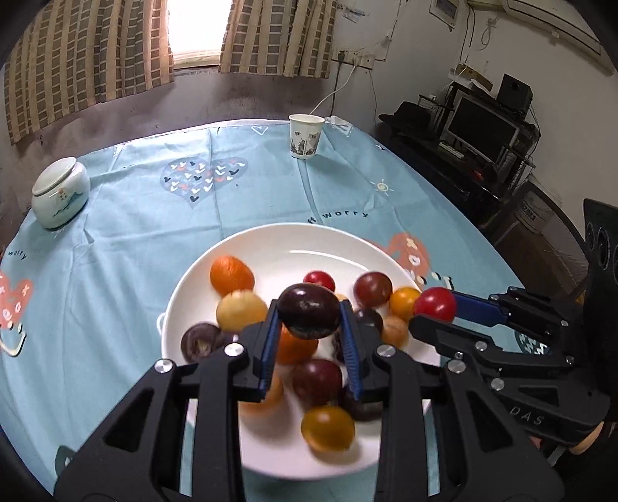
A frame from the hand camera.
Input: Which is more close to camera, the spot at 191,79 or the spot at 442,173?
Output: spot at 191,79
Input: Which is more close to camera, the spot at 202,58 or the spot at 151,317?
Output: spot at 151,317
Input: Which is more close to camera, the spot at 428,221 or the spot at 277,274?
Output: spot at 277,274
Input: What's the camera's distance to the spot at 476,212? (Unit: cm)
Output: 88
